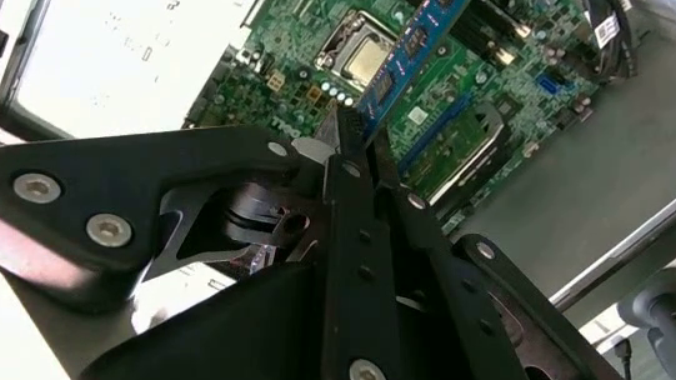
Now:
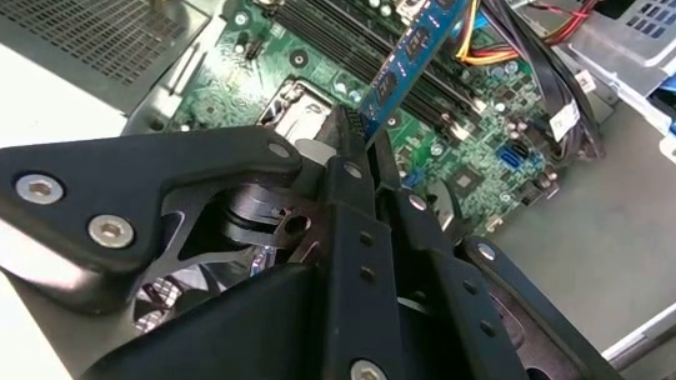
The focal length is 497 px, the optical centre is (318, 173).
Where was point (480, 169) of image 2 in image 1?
[519, 97]
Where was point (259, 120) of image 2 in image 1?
[321, 50]
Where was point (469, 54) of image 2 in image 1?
out of view
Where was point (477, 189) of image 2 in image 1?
[516, 116]
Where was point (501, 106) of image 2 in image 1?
[542, 34]
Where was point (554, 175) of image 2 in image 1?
[587, 100]
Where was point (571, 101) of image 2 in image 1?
[612, 15]
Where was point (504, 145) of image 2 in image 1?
[542, 73]
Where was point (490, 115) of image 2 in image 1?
[531, 44]
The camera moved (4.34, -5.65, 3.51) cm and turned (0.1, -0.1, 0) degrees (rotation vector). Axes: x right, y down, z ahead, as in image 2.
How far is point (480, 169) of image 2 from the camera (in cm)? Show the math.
Same point in image 1: (519, 97)
Lens distortion: small
Without the rotation = (519, 97) rotated by (-0.1, 0.1, 0) degrees = (520, 98)
Shift in y = 98 - 169 = -71 px
Pixels from centre = 98 - 173 = -75 px
Depth = (focal length · move down - pixels from centre · move ahead) / shift = (497 · (-5.65) - (-75) · 3.51) / (-71) = (-2808.05 - (-263.25)) / (-71) = -2544.8 / (-71) = 35.8 cm
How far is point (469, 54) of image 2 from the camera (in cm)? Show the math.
Same point in image 1: out of view, so can't triangulate
Estimated depth ≈ 28.0 cm
